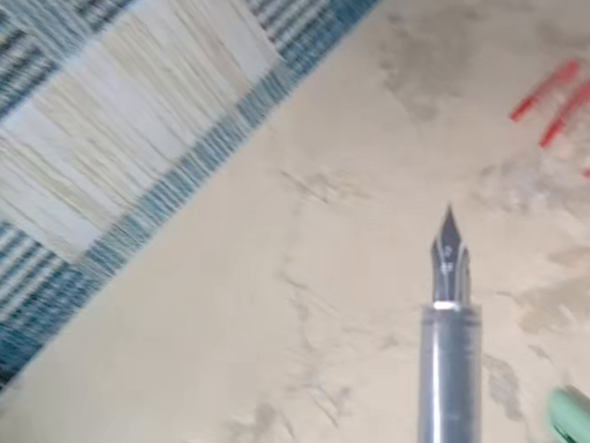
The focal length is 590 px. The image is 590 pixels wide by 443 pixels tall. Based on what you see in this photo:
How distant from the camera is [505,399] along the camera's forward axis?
259 mm

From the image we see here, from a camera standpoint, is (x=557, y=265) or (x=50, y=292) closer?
(x=557, y=265)

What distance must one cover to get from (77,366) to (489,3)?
1.283 ft

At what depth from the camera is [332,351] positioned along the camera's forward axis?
1.109 ft

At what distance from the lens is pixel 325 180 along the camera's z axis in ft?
1.421

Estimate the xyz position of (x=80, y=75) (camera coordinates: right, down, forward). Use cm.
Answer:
(-15.6, -10.2, 53.4)

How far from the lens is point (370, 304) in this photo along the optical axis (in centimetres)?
34.1

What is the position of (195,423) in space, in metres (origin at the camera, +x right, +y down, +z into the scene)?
(-0.055, 0.112, 0.369)

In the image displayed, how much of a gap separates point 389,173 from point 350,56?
14.8cm

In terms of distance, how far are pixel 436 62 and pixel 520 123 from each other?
0.106 meters

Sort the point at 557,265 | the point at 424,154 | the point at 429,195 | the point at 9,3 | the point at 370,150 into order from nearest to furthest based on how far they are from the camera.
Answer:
the point at 557,265, the point at 429,195, the point at 424,154, the point at 370,150, the point at 9,3

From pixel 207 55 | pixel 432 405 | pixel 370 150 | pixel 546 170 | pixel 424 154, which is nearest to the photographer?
pixel 432 405

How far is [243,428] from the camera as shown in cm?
34.4

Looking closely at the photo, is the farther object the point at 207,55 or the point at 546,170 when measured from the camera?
the point at 207,55

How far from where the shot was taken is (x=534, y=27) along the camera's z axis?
40.2 cm

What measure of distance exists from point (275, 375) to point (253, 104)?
0.309 m

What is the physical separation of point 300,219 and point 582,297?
0.687ft

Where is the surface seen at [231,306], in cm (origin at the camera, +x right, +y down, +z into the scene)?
(-3.8, 5.4, 41.2)

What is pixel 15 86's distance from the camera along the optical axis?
52.0cm

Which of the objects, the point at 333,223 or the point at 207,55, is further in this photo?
the point at 207,55

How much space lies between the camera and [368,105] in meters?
0.459

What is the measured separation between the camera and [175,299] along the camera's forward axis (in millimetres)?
450

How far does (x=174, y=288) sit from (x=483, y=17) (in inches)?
11.50
